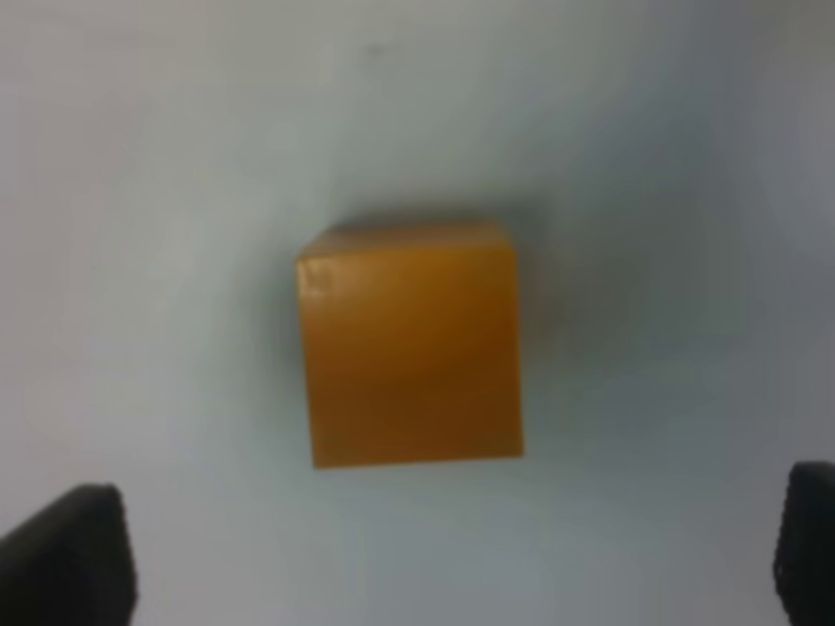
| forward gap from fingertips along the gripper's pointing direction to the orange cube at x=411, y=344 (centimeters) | 2.9 |
